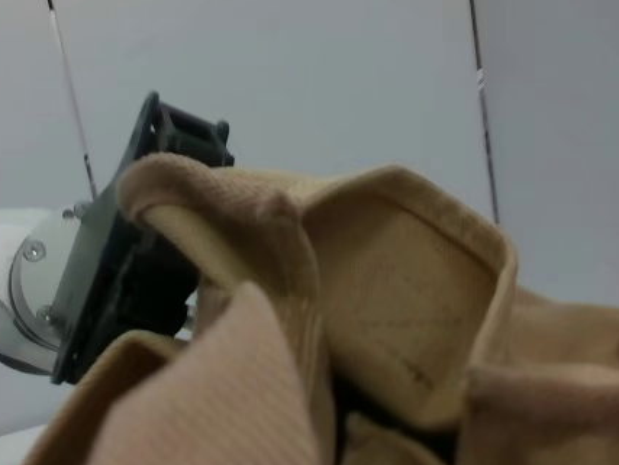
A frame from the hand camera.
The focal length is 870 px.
**Question:** Depth of the spot at pixel column 110, row 51 from the viewer? Write numbers in words.
**Answer:** eighty-one centimetres

**Question:** The spot at pixel column 370, row 97: more than 40 centimetres from the lens or not? (Y/N)
**Answer:** Y

**Question:** how far is the spot at pixel column 370, row 97 from the spot at pixel column 22, row 44 in real life
Write numbers in words.
**Answer:** thirty-four centimetres

**Question:** Between the spot at pixel column 380, row 94 and the spot at pixel column 22, row 44, which is at greater depth?
**Answer:** the spot at pixel column 380, row 94

